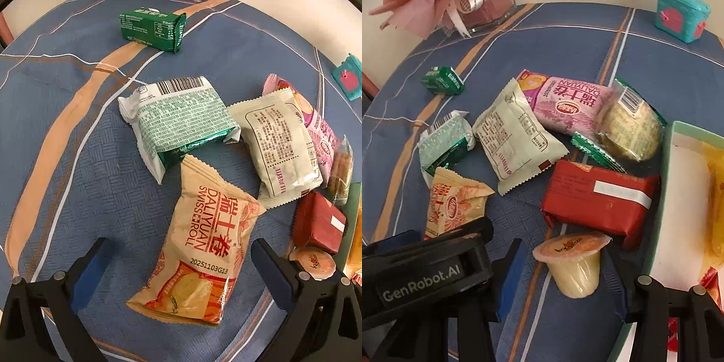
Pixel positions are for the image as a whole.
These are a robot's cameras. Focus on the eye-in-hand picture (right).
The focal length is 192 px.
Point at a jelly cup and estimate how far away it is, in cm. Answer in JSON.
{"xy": [573, 263], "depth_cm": 9.9}
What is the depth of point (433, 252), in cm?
5.7
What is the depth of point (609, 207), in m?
0.120
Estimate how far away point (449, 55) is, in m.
0.259
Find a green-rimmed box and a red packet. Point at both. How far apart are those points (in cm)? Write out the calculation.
Green-rimmed box: pixel (665, 190), depth ≈ 11.0 cm
Red packet: pixel (597, 197), depth ≈ 12.3 cm
Difference in the image plane ≈ 4.4 cm
Depth difference = 12.3 − 11.0 = 1.3 cm
Total distance = √(difference in the image plane² + depth difference²) = √(4.4² + 1.3²) = 4.6 cm
